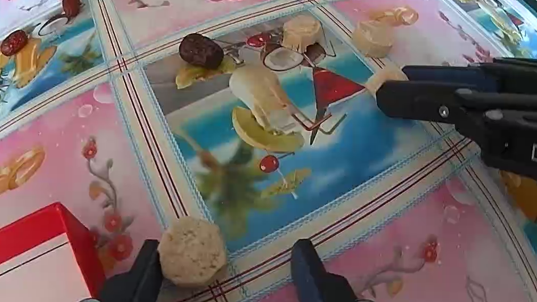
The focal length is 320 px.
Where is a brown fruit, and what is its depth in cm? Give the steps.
Location: (196, 49)
Endpoints: (180, 42), (222, 60)
Size in pixels = sqrt((222 - 180)^2 + (60 - 42)^2) = 46 px
Physical size: about 2.6 cm
Distance from the camera = focal length * physical size / size in pixels = 320 * 2.6 / 46 = 18.1 cm
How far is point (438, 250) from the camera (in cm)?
11.9
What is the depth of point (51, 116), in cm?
17.7
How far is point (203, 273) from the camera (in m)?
0.117
